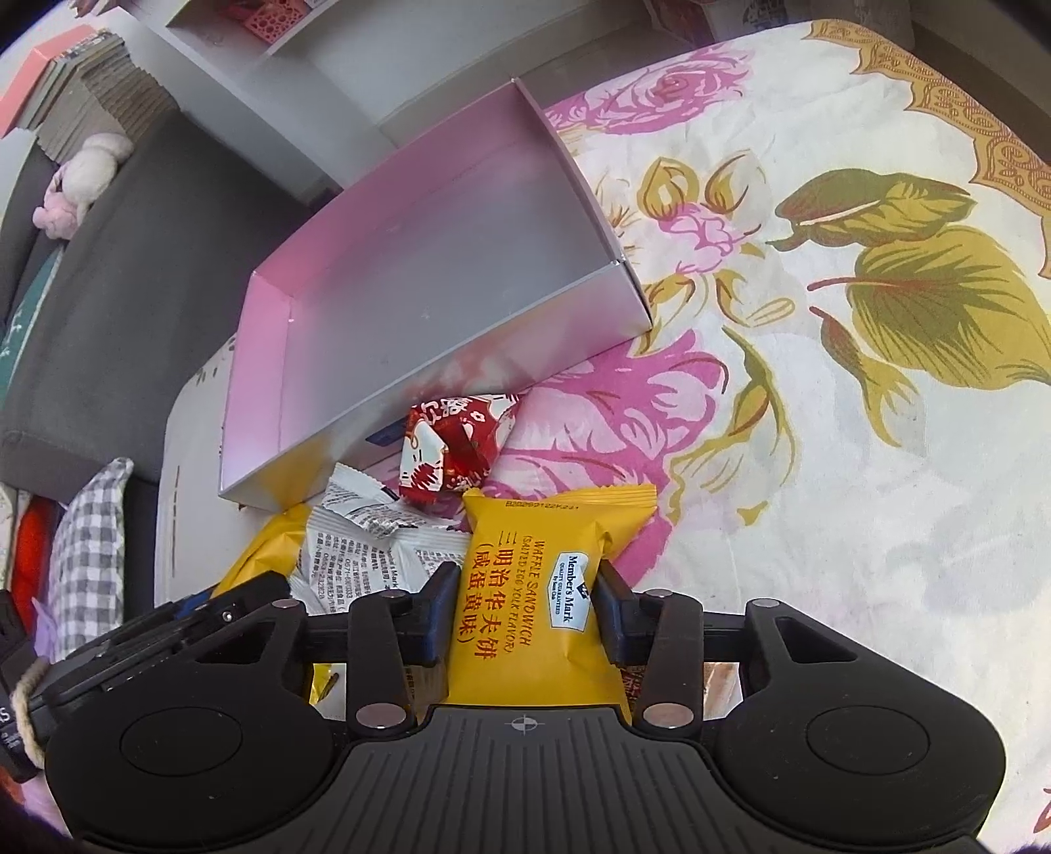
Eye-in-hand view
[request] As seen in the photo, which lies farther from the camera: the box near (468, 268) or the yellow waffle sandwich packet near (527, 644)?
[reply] Looks like the box.
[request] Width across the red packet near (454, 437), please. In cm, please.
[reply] I'd say 4.2cm.
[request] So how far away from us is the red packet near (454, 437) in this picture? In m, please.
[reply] The camera is 0.192m from the red packet near (454, 437).
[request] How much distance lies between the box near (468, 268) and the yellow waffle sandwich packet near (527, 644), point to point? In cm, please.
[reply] That's roughly 22.2cm.
